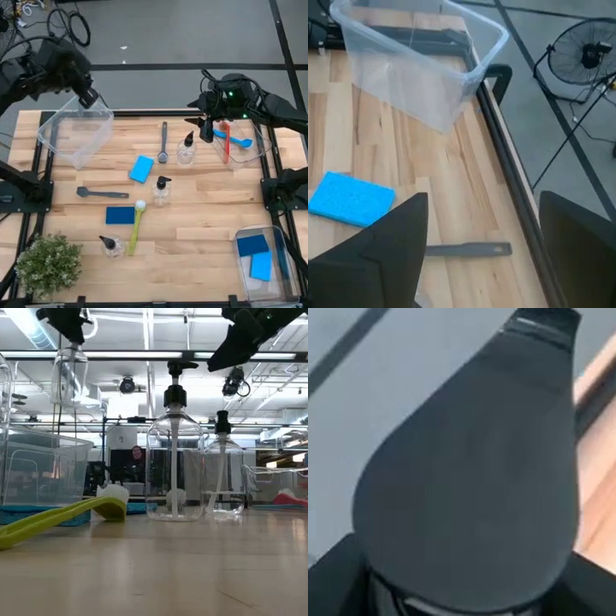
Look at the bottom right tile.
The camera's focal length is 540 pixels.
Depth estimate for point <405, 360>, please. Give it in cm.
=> 169.1 cm
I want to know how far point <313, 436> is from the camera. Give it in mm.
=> 1642 mm
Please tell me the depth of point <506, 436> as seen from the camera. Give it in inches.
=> 3.1 in
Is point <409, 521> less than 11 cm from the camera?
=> Yep
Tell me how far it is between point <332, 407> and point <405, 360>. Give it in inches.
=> 10.8 in
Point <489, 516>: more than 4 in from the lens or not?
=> Nope
